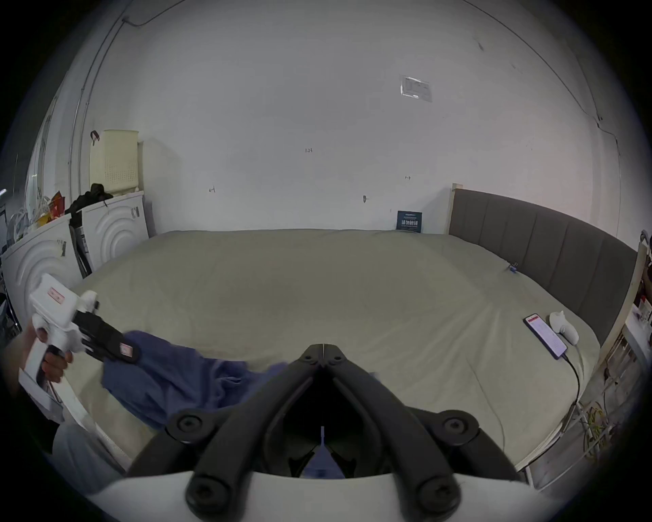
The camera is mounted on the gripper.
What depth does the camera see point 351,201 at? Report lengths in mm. Estimated at 1114 mm.
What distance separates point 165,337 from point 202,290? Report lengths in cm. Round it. roughly 19 cm
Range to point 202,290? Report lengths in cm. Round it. The depth is 46 cm.
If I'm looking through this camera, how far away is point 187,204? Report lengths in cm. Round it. Estimated at 108 cm.
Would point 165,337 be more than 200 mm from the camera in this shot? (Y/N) Y
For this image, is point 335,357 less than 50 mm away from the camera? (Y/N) N
